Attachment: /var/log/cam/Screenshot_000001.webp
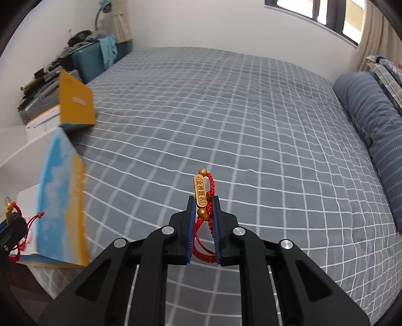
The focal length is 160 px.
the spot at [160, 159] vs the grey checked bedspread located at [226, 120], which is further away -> grey checked bedspread located at [226, 120]
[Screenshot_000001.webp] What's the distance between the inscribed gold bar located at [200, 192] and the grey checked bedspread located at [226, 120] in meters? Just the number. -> 0.324
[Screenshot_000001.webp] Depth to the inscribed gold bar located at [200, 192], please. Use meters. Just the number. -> 0.125
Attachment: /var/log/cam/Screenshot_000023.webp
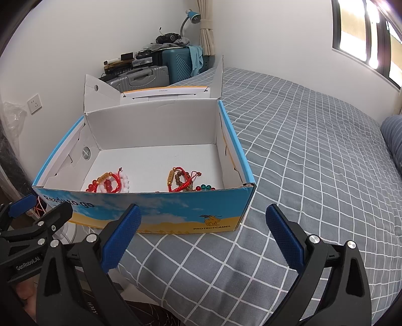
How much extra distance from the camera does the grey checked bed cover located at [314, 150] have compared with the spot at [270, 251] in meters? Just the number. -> 0.204
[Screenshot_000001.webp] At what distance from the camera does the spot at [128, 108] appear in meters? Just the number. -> 0.449
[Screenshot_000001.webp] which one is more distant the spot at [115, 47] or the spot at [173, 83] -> spot at [115, 47]
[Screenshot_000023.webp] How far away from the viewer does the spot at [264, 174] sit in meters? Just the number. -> 0.314
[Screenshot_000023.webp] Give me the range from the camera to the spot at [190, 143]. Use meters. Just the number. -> 0.386
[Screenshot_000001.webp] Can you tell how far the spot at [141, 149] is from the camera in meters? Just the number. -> 0.321
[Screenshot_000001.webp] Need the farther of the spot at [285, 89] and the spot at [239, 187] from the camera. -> spot at [285, 89]
